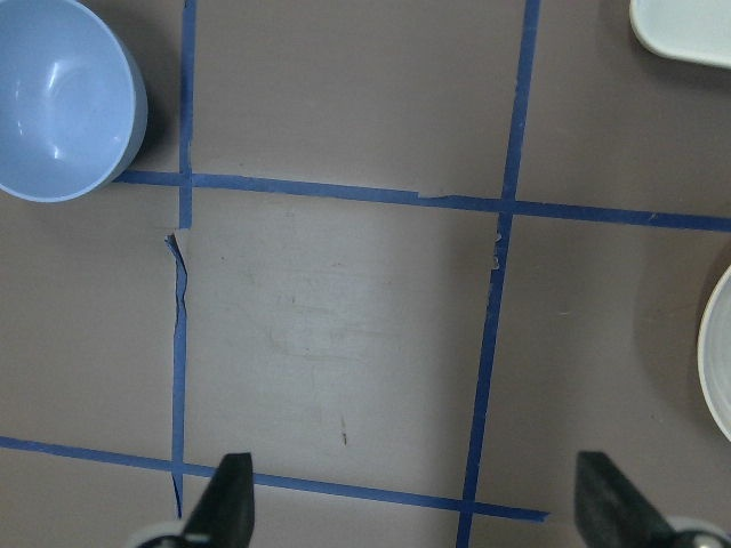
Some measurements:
left/right distance from the fingertips to the blue bowl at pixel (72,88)
Round it.
Answer: Left by 9 inches.
Estimate the vertical offset, in the gripper's own frame, from the end-effector axis to the blue bowl. Round it.
Answer: Up by 7 inches.
What depth does the camera see the blue bowl at? Round it.
Answer: 15 inches.
